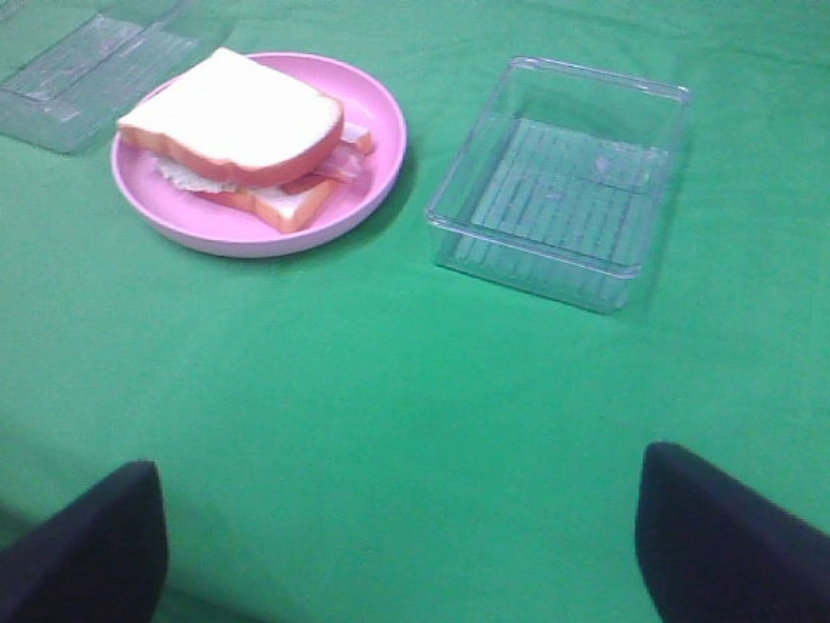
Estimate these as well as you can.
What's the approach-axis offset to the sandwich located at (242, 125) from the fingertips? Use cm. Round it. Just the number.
39
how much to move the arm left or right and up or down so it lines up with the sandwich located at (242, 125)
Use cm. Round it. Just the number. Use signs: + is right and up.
-9, 2
